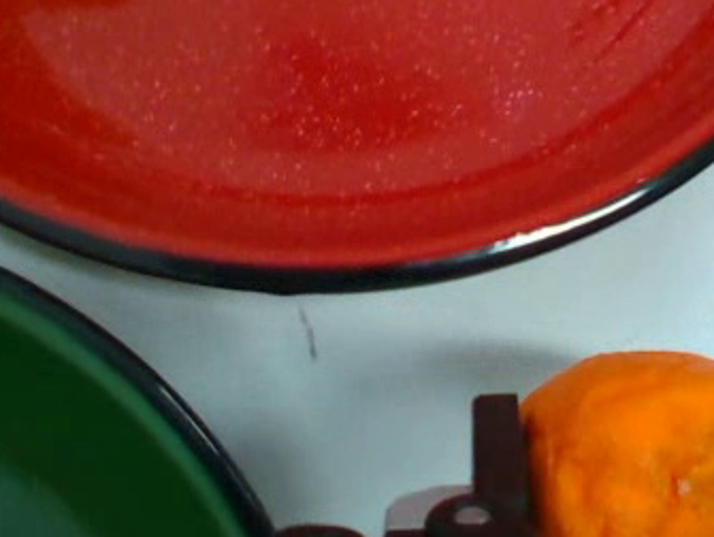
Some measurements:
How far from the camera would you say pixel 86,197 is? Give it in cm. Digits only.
23.4
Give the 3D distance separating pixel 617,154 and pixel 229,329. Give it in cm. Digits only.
8.3
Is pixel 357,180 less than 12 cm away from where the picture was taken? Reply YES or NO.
NO.
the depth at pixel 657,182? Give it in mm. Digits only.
221
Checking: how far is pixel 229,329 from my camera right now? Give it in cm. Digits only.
25.7
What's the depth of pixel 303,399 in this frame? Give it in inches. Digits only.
10.0
